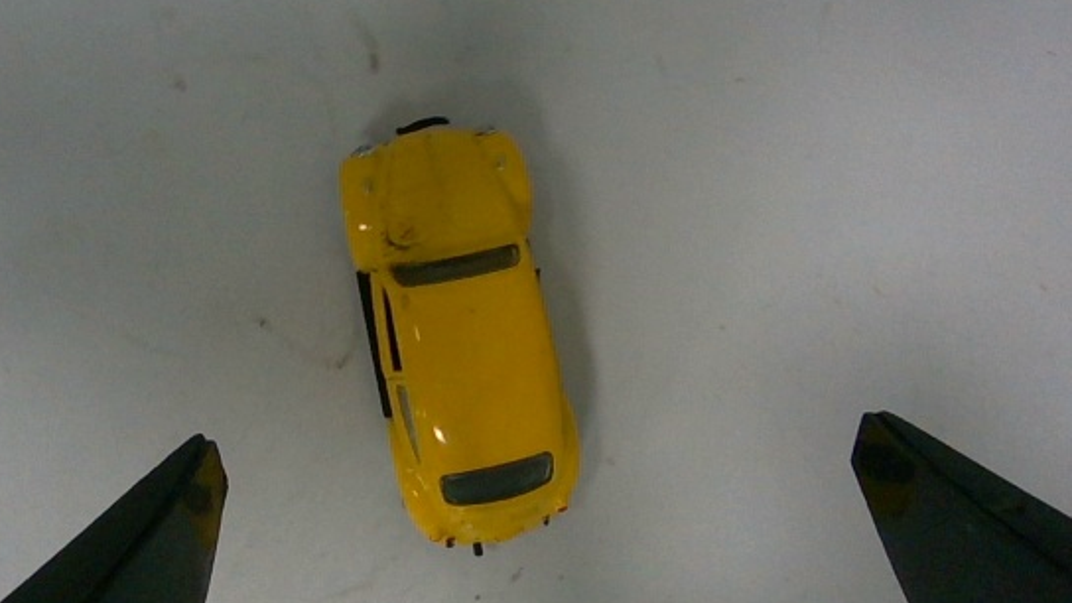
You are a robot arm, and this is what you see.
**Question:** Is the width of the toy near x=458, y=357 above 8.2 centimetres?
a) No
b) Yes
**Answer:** a)

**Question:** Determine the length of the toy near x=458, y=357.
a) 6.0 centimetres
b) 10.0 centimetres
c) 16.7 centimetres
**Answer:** b)

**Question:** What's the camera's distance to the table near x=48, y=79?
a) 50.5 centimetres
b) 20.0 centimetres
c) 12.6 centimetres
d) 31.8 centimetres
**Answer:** b)

